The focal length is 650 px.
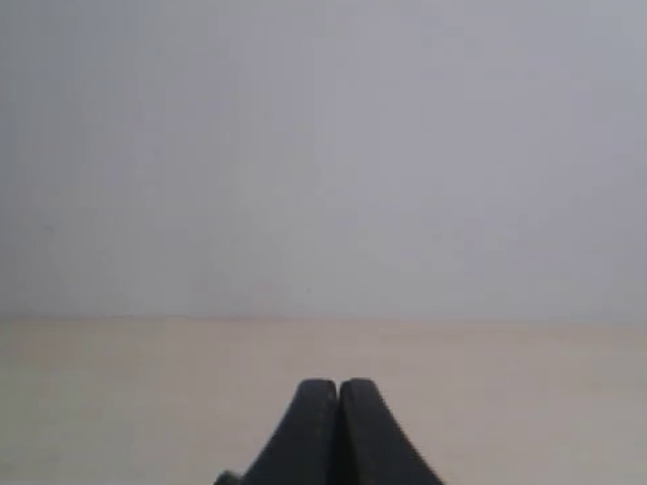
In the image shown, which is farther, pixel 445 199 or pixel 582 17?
pixel 445 199

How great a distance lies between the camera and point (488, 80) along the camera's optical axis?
700 millimetres

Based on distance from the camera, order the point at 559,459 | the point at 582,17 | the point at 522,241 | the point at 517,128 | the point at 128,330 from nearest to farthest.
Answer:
the point at 559,459 → the point at 582,17 → the point at 517,128 → the point at 522,241 → the point at 128,330

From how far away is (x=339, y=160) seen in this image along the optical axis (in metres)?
0.75

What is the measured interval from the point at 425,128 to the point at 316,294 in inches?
9.94

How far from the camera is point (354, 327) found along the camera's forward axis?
2.727 ft

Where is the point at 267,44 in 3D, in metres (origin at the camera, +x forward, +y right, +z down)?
(0.703, -0.059, -0.211)

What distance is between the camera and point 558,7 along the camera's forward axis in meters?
0.66

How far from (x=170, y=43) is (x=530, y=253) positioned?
475 millimetres

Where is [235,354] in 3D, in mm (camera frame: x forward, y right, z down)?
(793, -106, 135)

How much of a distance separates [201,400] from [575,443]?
0.38 metres

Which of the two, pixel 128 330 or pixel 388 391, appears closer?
pixel 388 391

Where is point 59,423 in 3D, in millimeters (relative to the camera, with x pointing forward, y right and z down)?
(693, -276, 189)

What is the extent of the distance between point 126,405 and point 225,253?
0.703ft

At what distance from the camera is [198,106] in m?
0.74

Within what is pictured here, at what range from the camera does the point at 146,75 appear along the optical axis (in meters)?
0.73

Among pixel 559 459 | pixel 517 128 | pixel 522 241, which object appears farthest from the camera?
pixel 522 241

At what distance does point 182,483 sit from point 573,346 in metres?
0.46

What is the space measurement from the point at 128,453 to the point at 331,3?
495mm

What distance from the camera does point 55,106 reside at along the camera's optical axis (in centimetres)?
75.5

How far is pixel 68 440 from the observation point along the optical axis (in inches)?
26.23

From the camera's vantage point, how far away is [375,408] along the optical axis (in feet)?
0.34

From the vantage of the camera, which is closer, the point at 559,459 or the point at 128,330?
the point at 559,459
